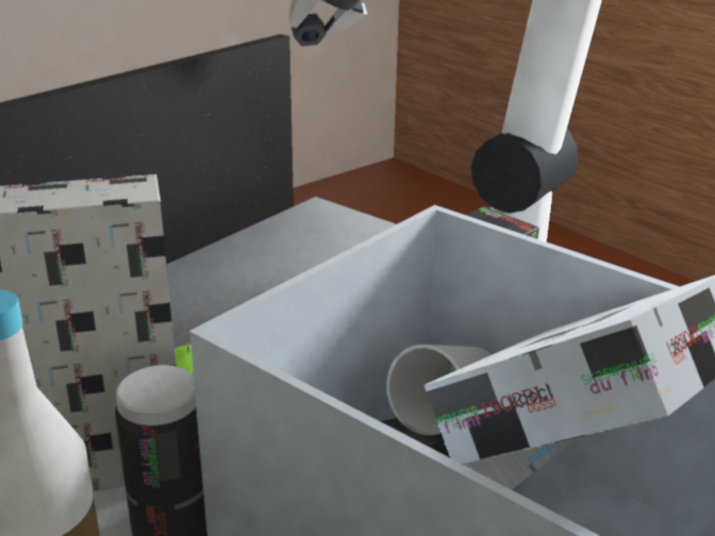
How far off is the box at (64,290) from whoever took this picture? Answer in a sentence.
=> The distance from the camera to the box at (64,290) is 71.2 cm.
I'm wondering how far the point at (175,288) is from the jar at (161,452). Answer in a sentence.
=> The point at (175,288) lies at a distance from the jar at (161,452) of about 47.7 cm.
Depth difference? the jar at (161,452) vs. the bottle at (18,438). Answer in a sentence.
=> The range offset of the jar at (161,452) beyond the bottle at (18,438) is 15.9 cm.
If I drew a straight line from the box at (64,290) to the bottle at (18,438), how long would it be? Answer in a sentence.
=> The direct distance between the box at (64,290) and the bottle at (18,438) works out to 20.4 cm.
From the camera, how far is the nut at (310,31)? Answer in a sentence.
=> Along the camera's viewing axis, the nut at (310,31) is 119.1 cm out.
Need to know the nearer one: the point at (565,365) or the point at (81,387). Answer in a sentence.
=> Comparing how far the point at (565,365) and the point at (81,387) are from the camera, the nearer is the point at (565,365).
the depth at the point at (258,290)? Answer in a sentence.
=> Judging by eye, the point at (258,290) is 114.1 cm from the camera.
